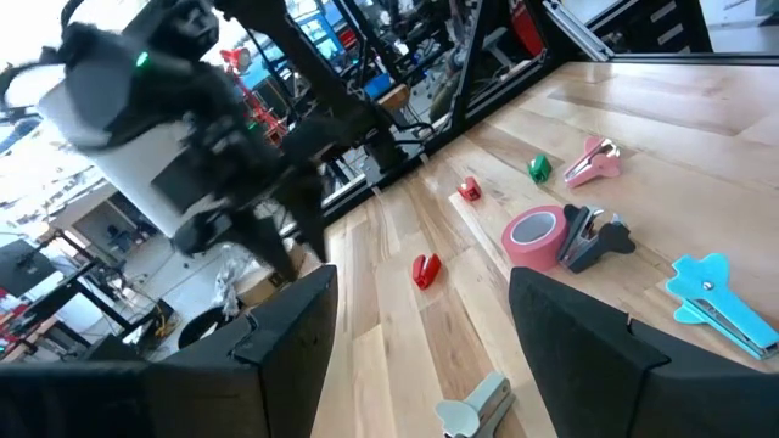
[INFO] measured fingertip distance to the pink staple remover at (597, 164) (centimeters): 33.9
